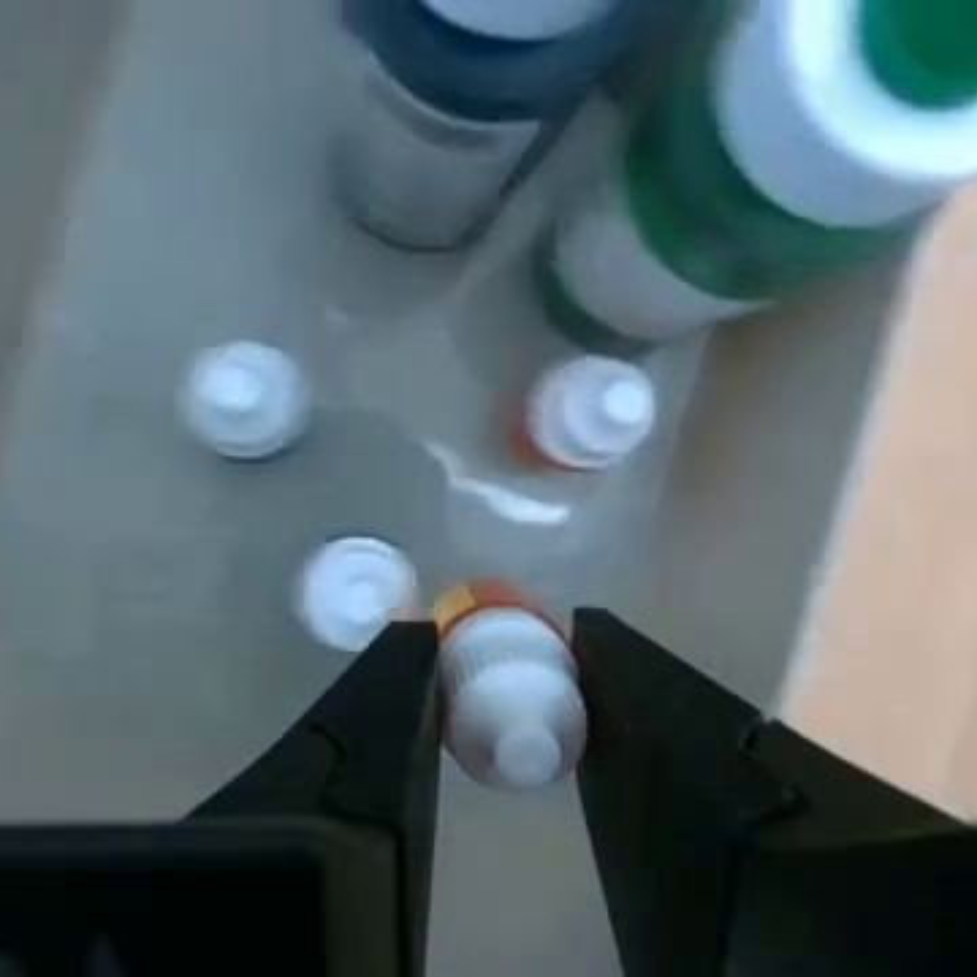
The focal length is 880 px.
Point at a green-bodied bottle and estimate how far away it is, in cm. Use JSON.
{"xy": [837, 107], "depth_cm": 7.5}
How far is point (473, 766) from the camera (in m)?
0.090
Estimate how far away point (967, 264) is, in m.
0.181
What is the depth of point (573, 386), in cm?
13.8
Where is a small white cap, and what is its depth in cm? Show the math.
Position in the image: (245, 392)
Edge pixels: (244, 343), (244, 457)
Size in the image = 457 − 343 = 114 px
Physical size ≈ 1.9 cm
Depth = focal length × physical size ÷ size in the image = 880 × 1.9 ÷ 114 = 14.7 cm
